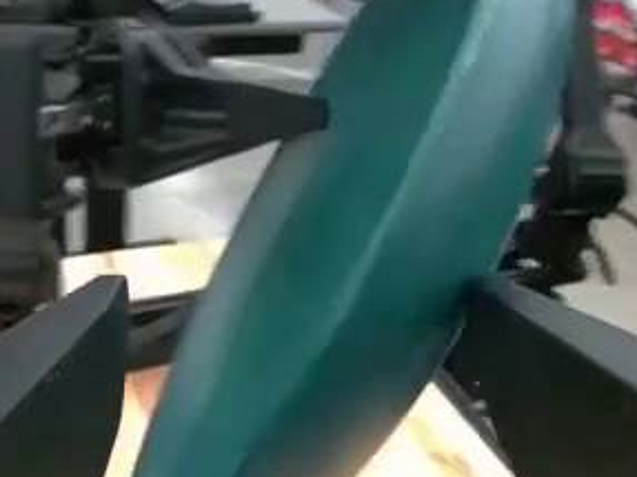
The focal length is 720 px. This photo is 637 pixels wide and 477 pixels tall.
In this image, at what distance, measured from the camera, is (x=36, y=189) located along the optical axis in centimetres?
21.7

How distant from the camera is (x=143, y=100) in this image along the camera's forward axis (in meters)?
0.26

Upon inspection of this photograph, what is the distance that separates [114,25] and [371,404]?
0.20 metres

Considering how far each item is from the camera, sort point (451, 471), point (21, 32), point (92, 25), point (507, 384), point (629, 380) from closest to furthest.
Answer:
point (629, 380), point (507, 384), point (21, 32), point (92, 25), point (451, 471)

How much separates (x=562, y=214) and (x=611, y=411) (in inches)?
32.22

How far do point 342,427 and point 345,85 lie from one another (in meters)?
0.16

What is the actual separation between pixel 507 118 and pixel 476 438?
22.51 inches

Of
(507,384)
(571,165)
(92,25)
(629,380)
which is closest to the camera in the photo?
(629,380)

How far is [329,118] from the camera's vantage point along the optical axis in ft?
0.82

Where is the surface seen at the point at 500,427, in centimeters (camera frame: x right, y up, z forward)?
(2.4, -2.5, 10.2)

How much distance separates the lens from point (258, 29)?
1.14 meters

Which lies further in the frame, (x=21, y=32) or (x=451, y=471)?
(x=451, y=471)

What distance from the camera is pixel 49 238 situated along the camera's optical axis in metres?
0.51

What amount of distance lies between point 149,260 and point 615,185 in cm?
51.1

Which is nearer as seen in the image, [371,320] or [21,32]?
[371,320]

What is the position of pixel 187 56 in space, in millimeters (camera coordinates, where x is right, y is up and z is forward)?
(-51, 71, 273)

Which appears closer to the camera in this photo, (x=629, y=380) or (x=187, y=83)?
(x=629, y=380)

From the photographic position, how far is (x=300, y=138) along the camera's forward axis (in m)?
0.26

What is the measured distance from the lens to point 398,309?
105 millimetres

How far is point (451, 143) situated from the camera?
10.3 cm

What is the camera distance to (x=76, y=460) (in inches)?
3.34

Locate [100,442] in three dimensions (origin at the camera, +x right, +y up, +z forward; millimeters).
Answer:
(-29, -27, 94)
